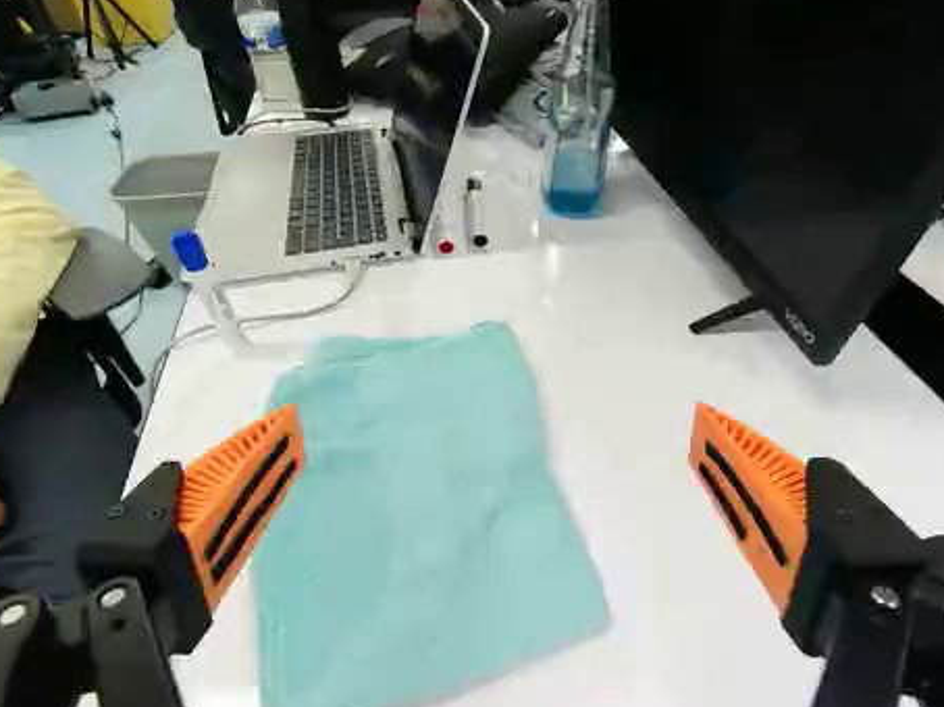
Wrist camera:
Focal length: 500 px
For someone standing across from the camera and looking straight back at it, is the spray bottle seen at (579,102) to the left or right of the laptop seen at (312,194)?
Left.
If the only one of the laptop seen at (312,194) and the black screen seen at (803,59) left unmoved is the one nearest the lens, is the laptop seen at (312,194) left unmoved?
No.
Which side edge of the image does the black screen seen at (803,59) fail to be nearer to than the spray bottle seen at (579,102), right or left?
Left.
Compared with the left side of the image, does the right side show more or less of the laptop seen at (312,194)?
Less.
